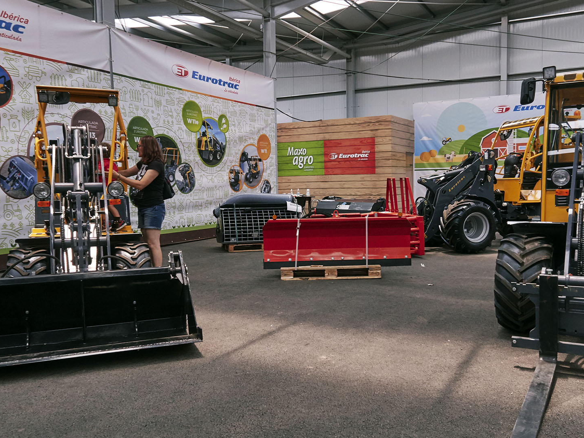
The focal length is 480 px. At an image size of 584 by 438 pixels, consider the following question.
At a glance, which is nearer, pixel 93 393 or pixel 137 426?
pixel 137 426

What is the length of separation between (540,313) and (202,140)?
32.7 ft

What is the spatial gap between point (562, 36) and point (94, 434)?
18.2 meters

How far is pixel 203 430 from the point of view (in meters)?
2.73

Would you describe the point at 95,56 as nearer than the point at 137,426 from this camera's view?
No

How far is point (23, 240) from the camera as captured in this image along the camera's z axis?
5.05 m

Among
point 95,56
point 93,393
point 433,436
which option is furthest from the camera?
point 95,56

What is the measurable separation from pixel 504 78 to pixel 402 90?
4150 millimetres

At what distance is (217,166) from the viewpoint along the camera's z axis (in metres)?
12.6

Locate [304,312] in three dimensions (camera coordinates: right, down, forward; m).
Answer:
(0.15, 1.02, 5.27)

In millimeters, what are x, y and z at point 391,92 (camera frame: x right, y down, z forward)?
(4185, -5336, 19954)

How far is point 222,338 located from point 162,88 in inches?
318

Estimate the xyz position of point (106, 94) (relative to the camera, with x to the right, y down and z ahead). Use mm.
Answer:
(-2277, -1535, 6086)

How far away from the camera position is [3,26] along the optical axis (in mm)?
8108

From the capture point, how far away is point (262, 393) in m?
3.21

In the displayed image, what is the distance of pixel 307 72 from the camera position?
2197cm

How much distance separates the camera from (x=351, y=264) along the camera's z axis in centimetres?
708

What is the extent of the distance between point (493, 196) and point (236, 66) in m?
16.7

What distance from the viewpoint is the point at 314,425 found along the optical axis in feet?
8.97

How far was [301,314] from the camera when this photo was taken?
204 inches

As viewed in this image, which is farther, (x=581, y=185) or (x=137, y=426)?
(x=581, y=185)

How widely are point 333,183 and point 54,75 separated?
9.07 meters

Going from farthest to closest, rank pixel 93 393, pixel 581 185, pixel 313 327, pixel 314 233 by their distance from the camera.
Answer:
pixel 314 233 > pixel 313 327 > pixel 581 185 > pixel 93 393
